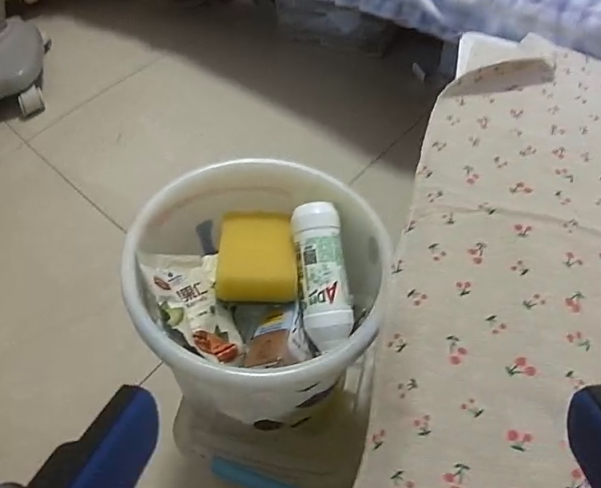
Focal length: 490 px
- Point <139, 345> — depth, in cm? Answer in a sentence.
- The z-distance from the camera to point <139, 345> is 62.1 cm.
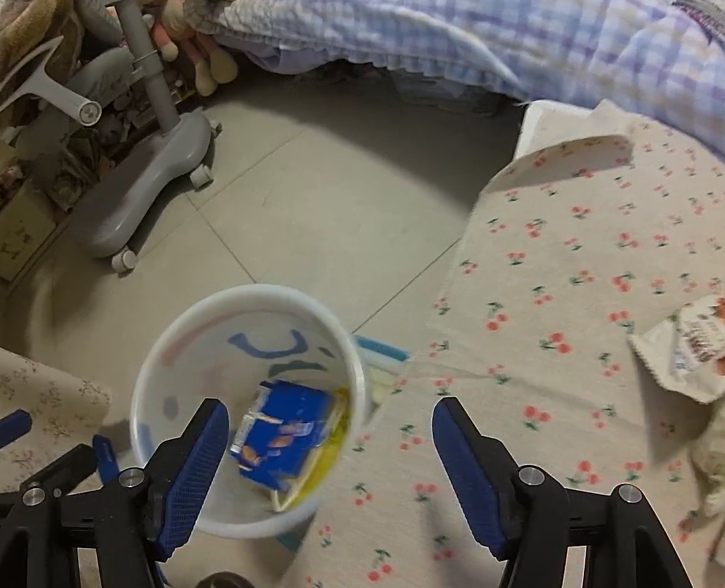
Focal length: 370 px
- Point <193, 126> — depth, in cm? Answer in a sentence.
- The z-distance from the camera to point <193, 126> is 97.2 cm.
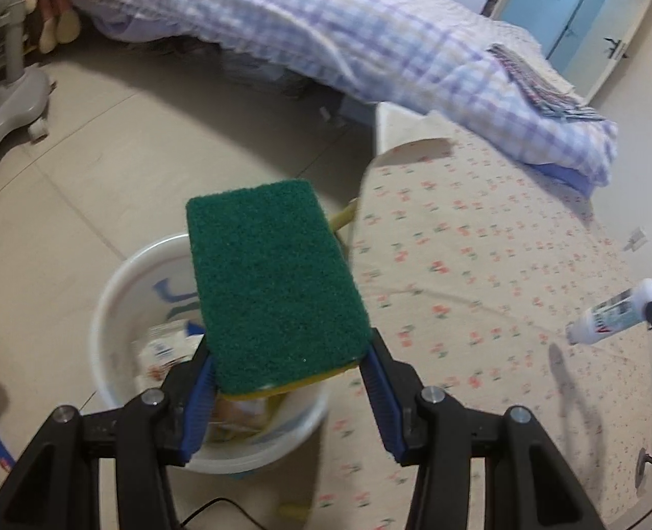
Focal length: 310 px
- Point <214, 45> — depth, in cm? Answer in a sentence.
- The z-distance from the camera to point <214, 45> is 84.1 cm.
